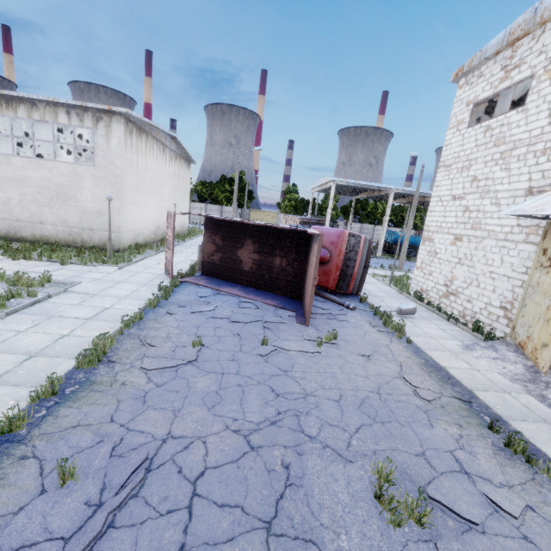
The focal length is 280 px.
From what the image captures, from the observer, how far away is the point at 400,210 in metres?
63.4

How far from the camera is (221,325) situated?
8617mm

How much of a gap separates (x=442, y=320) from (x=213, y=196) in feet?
152

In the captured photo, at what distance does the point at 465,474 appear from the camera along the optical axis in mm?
4293

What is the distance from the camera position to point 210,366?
249 inches

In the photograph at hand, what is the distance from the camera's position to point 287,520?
3340 millimetres

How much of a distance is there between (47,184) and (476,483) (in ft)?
71.4

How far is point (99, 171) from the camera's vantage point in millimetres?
15977

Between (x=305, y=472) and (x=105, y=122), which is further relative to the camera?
(x=105, y=122)

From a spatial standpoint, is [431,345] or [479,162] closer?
[431,345]

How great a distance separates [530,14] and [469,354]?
1211 centimetres

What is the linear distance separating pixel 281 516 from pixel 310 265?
7529 mm

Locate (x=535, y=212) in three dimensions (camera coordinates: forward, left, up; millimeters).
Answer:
(7555, -7142, 1735)

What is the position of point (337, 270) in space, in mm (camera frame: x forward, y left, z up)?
(12562, -2807, 216)

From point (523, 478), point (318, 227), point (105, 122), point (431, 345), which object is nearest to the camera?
point (523, 478)

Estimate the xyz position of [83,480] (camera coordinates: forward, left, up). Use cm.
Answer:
(349, 243, -260)

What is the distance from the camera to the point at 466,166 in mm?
12461

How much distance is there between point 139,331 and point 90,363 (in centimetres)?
185

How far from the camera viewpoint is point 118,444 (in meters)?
4.06

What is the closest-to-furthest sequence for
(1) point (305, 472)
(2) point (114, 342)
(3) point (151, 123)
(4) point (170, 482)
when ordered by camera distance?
(4) point (170, 482)
(1) point (305, 472)
(2) point (114, 342)
(3) point (151, 123)

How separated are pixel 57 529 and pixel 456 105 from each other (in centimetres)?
1901

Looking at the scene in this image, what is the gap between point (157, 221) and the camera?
22.7 m
